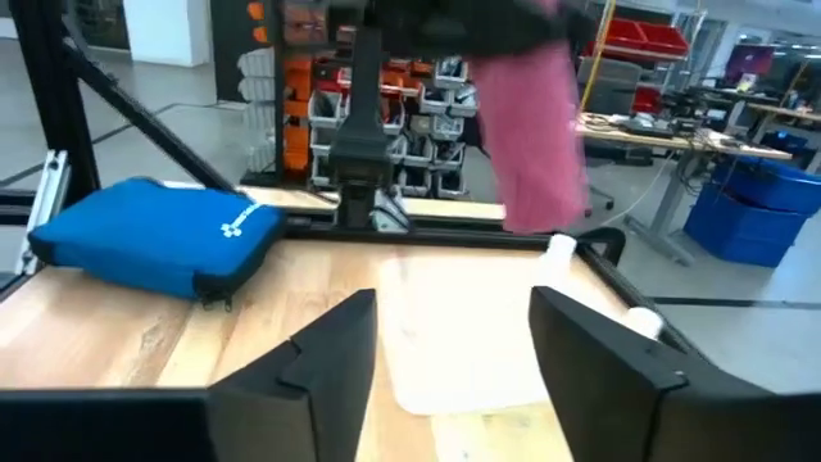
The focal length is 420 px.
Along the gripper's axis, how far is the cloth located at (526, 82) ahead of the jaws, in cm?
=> Around 8.3 centimeters.
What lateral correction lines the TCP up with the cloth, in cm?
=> Right: 3.6 centimeters.
